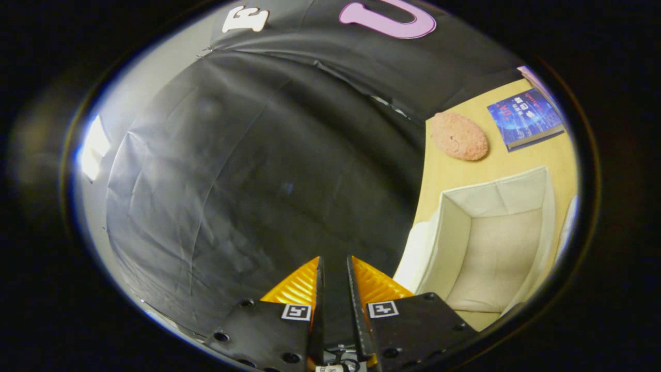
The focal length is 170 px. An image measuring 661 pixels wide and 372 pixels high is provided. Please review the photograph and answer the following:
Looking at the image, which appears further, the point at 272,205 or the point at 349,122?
the point at 349,122

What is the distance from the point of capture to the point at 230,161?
42.3 centimetres

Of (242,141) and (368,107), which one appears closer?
(242,141)

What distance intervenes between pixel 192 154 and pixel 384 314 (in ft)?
1.993

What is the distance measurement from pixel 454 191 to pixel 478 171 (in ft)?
0.713

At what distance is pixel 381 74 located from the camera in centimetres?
50.2

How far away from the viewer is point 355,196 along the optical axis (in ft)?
1.765

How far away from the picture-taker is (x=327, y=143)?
51.8cm

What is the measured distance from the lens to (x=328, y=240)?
0.498 meters

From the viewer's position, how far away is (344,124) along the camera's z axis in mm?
555

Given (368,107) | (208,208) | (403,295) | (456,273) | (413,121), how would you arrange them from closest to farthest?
(403,295)
(456,273)
(208,208)
(368,107)
(413,121)

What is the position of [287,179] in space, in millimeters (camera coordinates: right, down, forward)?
(-135, -45, 474)

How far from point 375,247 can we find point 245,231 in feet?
1.386

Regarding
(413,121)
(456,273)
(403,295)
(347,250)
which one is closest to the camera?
(403,295)

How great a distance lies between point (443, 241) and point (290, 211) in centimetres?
38.9

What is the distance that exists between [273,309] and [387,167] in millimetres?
605

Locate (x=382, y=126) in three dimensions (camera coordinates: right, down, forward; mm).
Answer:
(185, -293, 594)

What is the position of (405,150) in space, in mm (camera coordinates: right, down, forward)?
(281, -195, 616)

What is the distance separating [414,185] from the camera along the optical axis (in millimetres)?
630

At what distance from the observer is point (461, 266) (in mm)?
241

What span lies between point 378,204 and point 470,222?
0.328m

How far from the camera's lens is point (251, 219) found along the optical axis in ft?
1.411

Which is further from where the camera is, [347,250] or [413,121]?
[413,121]
